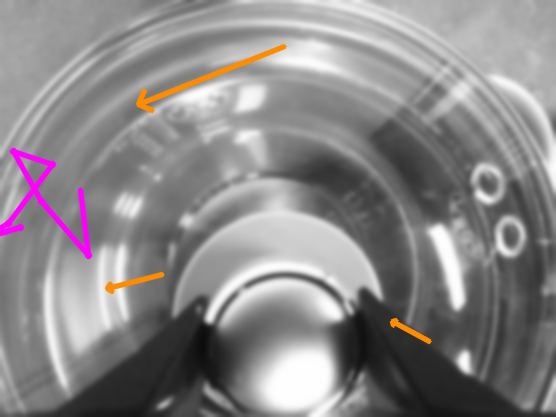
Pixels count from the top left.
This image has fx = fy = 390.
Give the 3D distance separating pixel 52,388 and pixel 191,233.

About 11.5 centimeters

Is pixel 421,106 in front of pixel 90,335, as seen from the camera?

Yes

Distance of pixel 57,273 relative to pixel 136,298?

About 6.9 centimeters

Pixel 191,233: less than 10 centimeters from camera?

No

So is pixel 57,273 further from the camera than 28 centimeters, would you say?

No

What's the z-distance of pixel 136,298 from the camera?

About 24.8 centimeters

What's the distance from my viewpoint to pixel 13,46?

About 29.5 centimeters

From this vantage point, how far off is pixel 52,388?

About 17.4 centimeters

